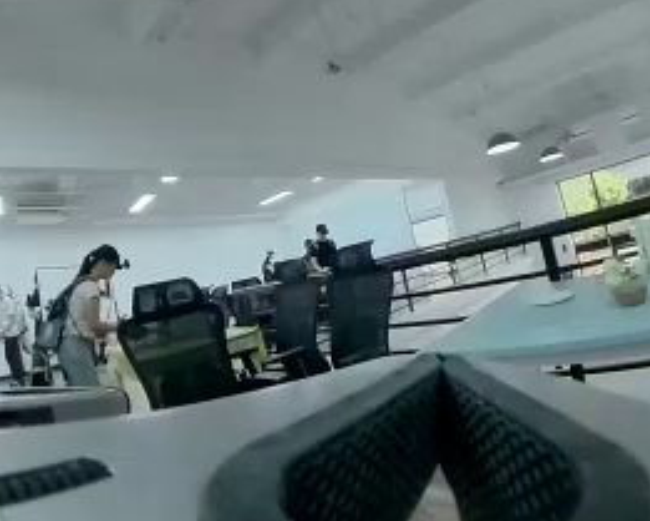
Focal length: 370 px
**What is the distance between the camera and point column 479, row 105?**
5.43 m

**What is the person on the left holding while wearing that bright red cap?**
The cap is black, not red.

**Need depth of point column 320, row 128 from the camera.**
4.60 m

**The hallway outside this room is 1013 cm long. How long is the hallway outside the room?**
The hallway outside the room is 1013 cm long.

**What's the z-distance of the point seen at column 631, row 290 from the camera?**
0.81 m

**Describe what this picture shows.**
A gripper's dark textured fingers are in the foreground of a bright, white-walled room with black mesh office chairs, tables, a black railing and several people in the background.

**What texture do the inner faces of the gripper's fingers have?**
A dark, bumpy grid texture

